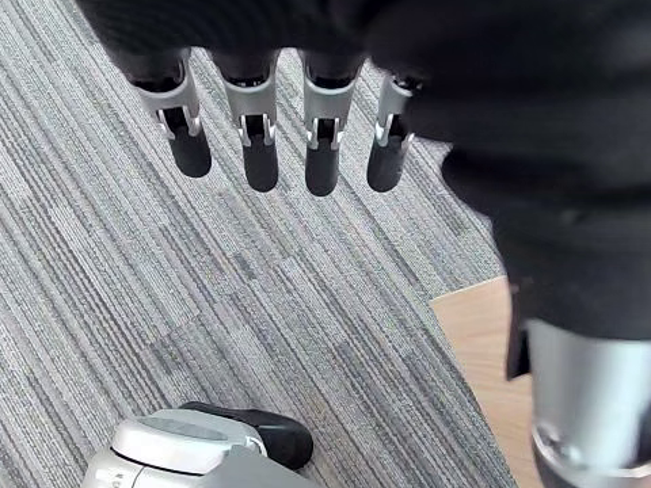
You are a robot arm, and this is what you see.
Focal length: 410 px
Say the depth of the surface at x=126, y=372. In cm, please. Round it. 53
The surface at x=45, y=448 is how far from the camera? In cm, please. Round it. 48
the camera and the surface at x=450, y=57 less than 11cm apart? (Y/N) Y
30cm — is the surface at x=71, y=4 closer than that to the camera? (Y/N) N
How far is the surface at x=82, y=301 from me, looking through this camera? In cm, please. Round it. 54
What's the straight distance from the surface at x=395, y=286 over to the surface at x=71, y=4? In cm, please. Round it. 69
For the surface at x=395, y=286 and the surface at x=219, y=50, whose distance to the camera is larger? surface at x=395, y=286
